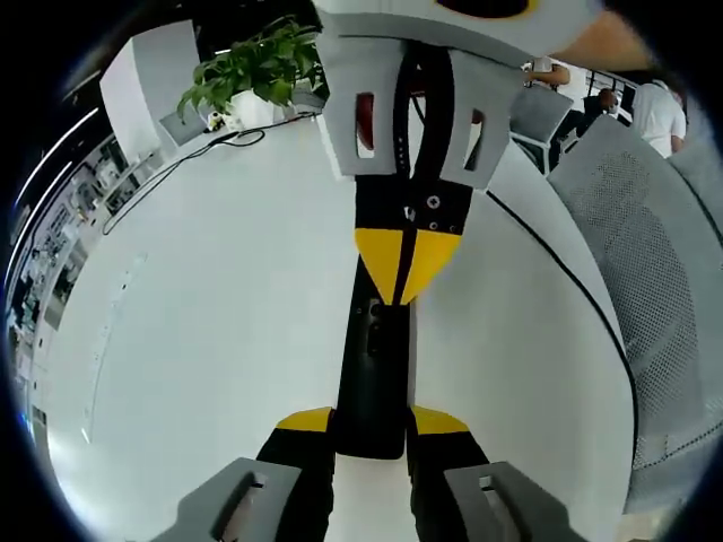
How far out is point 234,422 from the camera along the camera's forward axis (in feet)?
0.40

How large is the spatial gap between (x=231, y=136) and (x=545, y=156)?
1.41 m

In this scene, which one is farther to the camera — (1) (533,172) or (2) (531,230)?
(1) (533,172)

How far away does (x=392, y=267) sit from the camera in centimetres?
10.8

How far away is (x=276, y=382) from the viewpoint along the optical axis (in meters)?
0.14

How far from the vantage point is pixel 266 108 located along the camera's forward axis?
44.0 cm

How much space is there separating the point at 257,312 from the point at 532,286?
221 millimetres

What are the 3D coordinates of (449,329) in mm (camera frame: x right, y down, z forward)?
(50, 27, 152)

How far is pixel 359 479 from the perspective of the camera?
103 mm

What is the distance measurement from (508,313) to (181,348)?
0.27 meters

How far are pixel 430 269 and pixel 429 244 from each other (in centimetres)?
1.3

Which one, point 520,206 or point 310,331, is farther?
point 520,206

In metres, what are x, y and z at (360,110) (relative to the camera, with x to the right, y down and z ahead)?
(-0.005, -0.070, 0.074)

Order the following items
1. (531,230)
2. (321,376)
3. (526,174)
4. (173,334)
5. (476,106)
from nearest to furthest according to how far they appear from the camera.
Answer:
(476,106), (321,376), (173,334), (531,230), (526,174)

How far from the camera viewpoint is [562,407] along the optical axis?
0.11 meters

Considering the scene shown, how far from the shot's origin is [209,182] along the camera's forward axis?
0.32 metres

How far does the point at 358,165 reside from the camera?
8.1 centimetres

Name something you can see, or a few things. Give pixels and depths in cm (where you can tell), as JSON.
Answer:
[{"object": "slim black remote control", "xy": [372, 377], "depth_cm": 12.2}, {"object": "grey mesh chair", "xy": [662, 282]}, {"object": "smooth white counter", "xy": [202, 338], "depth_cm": 15.8}]
